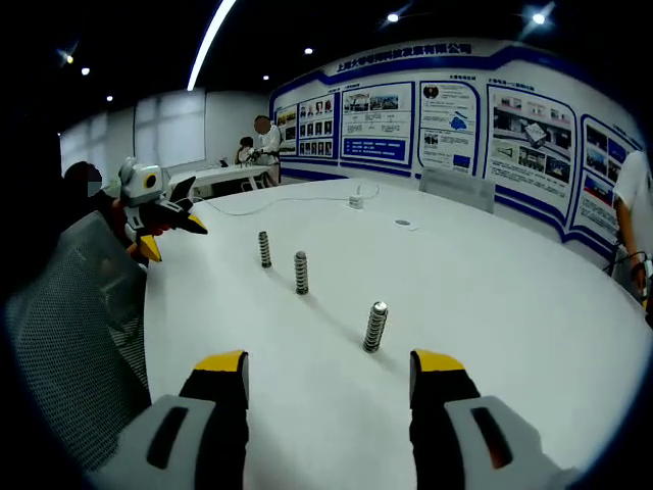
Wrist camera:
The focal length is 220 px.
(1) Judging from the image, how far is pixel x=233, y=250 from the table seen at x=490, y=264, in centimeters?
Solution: 52.7
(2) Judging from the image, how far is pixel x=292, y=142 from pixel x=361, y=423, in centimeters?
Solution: 424.5
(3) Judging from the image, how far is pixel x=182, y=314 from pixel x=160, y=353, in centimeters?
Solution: 6.7
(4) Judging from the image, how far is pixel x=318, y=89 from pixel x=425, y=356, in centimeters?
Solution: 373.5
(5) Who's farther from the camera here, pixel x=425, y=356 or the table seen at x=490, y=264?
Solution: table seen at x=490, y=264
